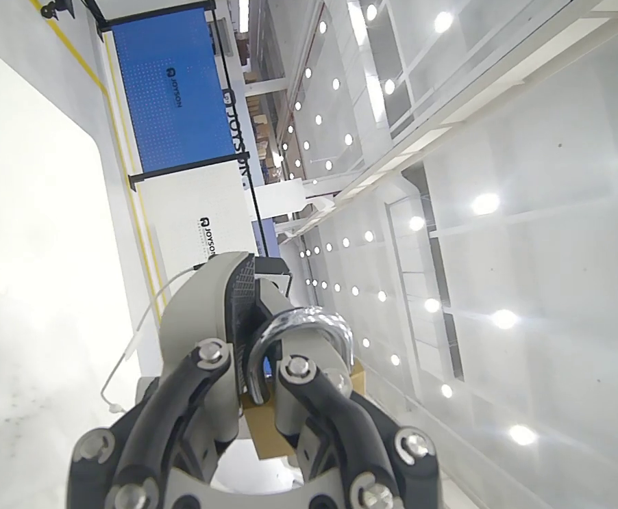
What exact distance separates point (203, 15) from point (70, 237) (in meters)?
3.341

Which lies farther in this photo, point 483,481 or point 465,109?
point 483,481

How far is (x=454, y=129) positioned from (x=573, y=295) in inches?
97.23

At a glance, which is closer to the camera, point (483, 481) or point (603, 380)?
point (603, 380)

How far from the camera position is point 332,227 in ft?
23.926

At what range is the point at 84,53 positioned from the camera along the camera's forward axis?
2.256m

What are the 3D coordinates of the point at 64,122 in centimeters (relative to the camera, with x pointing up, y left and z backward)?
(21.8, 39.5, -49.3)

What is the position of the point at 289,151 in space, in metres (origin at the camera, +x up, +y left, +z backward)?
(2.115, 0.411, -6.963)

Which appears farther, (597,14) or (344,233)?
(344,233)

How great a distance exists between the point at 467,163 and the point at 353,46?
2.489m

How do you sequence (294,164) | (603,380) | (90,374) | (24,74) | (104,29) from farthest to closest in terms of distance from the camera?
(294,164)
(603,380)
(104,29)
(24,74)
(90,374)

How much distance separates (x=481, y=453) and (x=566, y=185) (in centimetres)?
394.1

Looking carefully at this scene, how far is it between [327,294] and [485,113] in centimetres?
431.3

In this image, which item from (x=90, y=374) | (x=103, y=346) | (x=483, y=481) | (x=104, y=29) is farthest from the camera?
(x=483, y=481)

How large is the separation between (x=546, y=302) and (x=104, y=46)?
5240 millimetres

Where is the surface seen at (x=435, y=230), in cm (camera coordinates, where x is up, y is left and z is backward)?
(35.2, -187.4, -521.8)

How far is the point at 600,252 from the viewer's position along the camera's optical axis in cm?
349.3

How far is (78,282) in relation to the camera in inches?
17.37

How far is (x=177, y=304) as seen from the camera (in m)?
0.104

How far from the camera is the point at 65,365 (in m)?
0.364

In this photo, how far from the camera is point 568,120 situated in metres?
3.589

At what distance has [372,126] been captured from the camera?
5385 mm

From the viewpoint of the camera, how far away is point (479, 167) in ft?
14.713
